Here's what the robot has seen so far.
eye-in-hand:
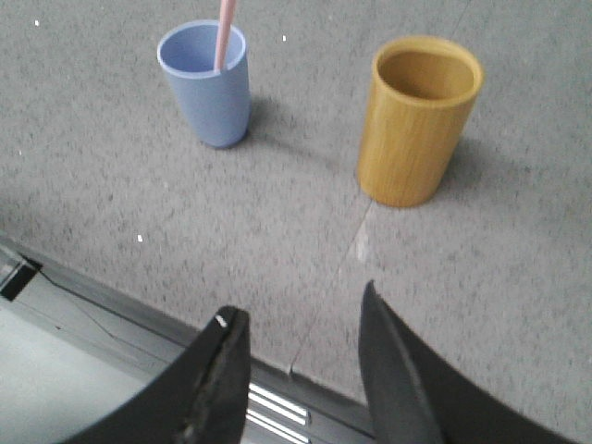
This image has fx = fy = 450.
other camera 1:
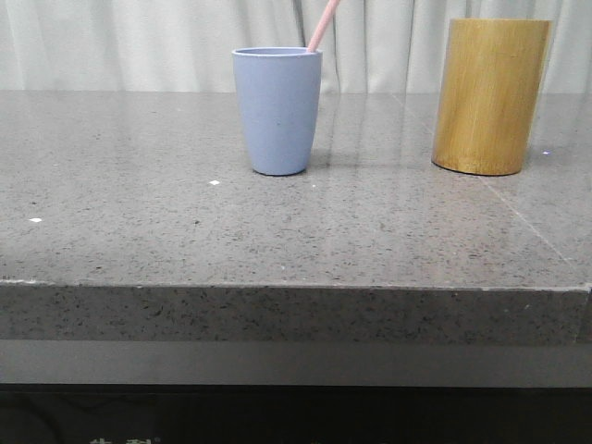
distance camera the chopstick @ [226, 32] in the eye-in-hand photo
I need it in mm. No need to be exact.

343 millimeters from the camera.

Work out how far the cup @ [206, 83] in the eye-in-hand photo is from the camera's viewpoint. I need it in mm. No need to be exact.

Roughly 388 millimeters.

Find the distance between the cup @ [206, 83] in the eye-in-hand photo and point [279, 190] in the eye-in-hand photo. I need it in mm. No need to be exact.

I get 121 millimeters.

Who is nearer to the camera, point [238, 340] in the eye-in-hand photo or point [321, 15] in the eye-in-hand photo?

Going with point [238, 340] in the eye-in-hand photo.

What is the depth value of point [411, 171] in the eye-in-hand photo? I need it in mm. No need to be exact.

The camera is 382 millimeters from point [411, 171] in the eye-in-hand photo.

